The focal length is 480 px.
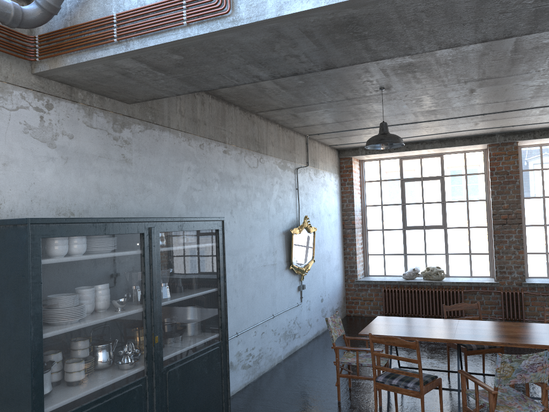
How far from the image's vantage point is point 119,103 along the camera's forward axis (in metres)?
4.52

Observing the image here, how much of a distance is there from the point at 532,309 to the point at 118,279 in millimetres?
8859

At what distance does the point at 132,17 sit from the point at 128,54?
242 mm

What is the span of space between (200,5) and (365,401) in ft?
15.9

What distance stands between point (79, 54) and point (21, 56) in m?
0.47

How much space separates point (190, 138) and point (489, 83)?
387 cm

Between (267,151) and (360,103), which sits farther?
(267,151)

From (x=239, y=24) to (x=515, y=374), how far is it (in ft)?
12.2

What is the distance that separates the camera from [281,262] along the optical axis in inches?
309

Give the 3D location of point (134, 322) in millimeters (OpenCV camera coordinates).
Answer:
(-1101, 919, 3747)

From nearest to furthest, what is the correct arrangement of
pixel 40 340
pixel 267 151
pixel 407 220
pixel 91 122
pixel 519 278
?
pixel 40 340 → pixel 91 122 → pixel 267 151 → pixel 519 278 → pixel 407 220

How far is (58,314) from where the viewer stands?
10.2 feet

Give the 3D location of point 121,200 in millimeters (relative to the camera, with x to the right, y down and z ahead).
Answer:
(-1440, -53, 4489)

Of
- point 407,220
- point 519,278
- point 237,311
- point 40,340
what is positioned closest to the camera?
point 40,340

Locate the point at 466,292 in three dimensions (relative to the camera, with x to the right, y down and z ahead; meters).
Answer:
(4.07, 1.82, 10.08)

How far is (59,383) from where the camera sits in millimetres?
3072

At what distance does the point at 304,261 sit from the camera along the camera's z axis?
28.4 ft

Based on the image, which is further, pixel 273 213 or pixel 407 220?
pixel 407 220

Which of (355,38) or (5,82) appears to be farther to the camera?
(5,82)

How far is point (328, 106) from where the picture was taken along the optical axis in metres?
6.98

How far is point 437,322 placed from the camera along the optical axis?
5.95 m

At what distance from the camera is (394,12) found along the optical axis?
110 inches

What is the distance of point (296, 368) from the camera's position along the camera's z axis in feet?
23.6
